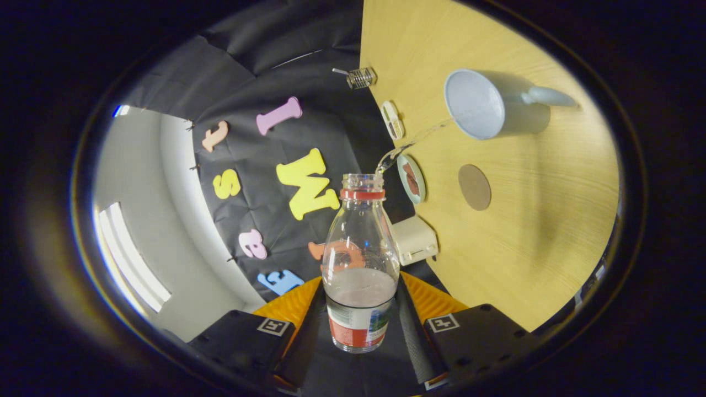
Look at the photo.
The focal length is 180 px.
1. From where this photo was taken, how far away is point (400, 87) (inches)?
16.8 inches.
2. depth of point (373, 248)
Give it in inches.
Close to 4.2 inches.
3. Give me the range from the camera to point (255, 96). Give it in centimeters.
82.1 centimeters or so.
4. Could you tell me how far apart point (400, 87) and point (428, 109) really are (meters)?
My estimate is 0.161 meters.
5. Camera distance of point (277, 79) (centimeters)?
About 77.9 centimeters.
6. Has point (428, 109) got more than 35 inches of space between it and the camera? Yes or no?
no
